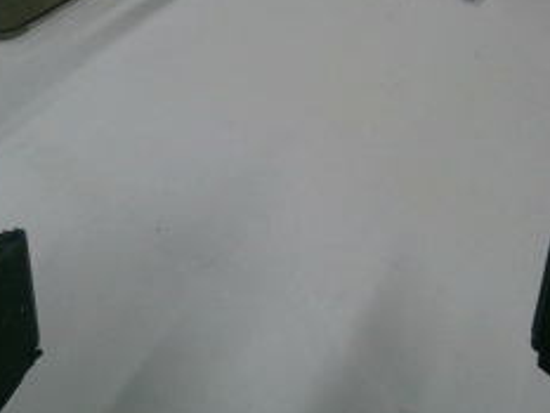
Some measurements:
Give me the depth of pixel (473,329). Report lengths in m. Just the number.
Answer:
0.149
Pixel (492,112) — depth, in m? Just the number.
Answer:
0.210
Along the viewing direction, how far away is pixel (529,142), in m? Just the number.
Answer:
0.203
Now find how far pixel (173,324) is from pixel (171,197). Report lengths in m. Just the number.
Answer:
0.043
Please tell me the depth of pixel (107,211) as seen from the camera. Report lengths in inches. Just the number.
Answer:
5.9
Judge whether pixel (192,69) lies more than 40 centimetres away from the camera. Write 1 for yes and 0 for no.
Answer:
0
